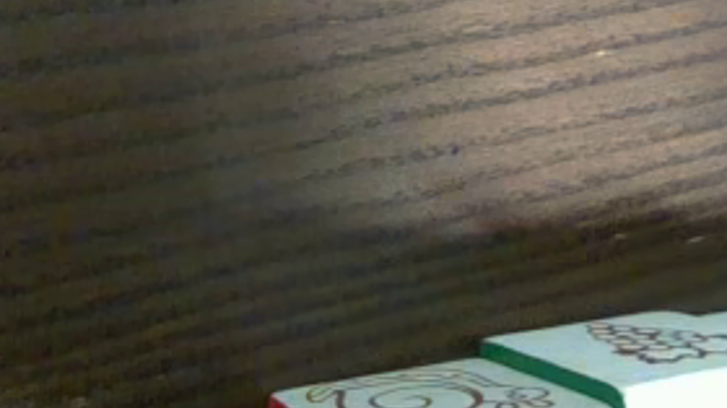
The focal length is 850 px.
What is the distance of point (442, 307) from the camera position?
4.58 inches

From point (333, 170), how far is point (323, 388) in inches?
1.09

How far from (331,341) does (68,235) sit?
3.6cm

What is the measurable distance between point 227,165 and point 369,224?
2.1 centimetres

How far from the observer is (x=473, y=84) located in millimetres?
117

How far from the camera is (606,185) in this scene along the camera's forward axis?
126 mm

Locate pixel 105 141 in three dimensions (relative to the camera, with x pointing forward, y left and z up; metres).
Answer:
(0.098, 0.031, 0.007)

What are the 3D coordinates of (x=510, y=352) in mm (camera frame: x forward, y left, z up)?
(110, -18, -19)

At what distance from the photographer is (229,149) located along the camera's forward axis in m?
0.104

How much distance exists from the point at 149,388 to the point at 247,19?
47 mm

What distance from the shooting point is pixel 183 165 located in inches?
4.00

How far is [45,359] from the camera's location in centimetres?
9.6

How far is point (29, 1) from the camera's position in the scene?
9.4cm

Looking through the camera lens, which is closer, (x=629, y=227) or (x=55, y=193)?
(x=55, y=193)

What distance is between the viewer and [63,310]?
9.6 cm

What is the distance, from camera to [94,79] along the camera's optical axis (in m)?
0.097

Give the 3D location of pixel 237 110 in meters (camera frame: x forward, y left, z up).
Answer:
(0.104, 0.016, 0.012)

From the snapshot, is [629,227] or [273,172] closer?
[273,172]

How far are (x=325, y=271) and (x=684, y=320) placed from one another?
53mm
